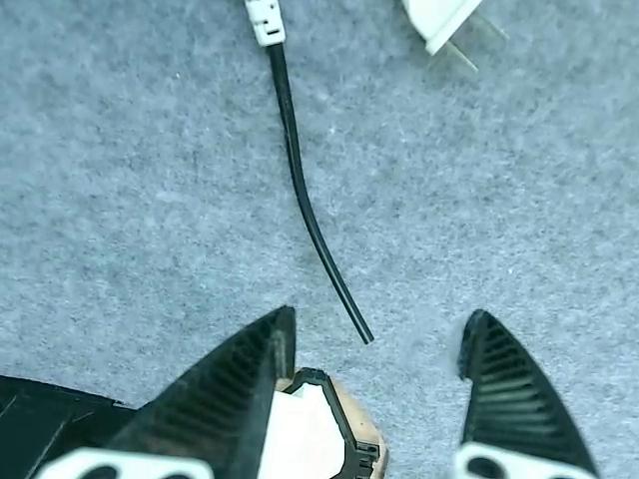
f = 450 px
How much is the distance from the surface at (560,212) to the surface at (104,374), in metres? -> The estimated distance from the surface at (104,374) to the surface at (560,212) is 0.235 meters.
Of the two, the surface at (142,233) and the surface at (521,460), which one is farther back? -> Given the surface at (142,233) and the surface at (521,460), the farther one from the lens is the surface at (142,233).
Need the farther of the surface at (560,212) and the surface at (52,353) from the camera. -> Checking the surface at (560,212) against the surface at (52,353), the farther from the camera turns out to be the surface at (52,353).
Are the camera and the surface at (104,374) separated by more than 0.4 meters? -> No.
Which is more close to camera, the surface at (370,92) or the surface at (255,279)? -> Comparing the surface at (370,92) with the surface at (255,279), the nearer to the camera is the surface at (370,92).
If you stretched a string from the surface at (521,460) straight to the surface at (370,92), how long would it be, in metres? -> The segment joining the surface at (521,460) and the surface at (370,92) has a length of 0.127 meters.
